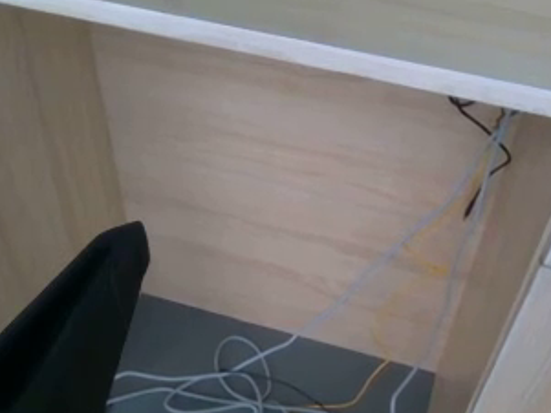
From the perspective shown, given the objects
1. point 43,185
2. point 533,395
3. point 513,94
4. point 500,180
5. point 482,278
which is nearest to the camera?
point 513,94

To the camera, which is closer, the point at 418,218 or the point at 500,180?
the point at 500,180

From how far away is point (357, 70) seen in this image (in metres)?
0.411

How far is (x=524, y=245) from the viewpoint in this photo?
20.31 inches

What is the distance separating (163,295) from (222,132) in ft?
1.604

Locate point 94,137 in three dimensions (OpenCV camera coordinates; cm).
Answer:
(-30.5, -11.4, 109.3)

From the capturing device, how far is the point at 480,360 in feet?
1.950

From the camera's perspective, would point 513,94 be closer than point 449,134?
Yes

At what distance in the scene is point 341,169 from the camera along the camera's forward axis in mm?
1013

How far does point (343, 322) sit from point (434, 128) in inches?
19.66

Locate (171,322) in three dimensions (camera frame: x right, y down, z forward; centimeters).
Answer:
(-22.5, 26.3, 135.4)

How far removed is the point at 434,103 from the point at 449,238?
255 mm

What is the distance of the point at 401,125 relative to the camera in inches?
36.48

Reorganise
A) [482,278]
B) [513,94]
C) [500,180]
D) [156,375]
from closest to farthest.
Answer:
[513,94] → [482,278] → [500,180] → [156,375]

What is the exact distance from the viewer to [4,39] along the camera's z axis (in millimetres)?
863

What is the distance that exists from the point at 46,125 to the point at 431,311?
2.437 feet

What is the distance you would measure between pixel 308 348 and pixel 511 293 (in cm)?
81.0

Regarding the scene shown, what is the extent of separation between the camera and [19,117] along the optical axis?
3.018 ft

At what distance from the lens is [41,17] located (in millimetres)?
912

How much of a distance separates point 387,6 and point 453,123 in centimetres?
45.9

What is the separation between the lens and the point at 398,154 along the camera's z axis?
95.6 cm

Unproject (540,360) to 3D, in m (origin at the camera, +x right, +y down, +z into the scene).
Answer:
(0.243, 0.141, 0.516)

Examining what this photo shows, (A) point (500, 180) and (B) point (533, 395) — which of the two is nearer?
(B) point (533, 395)
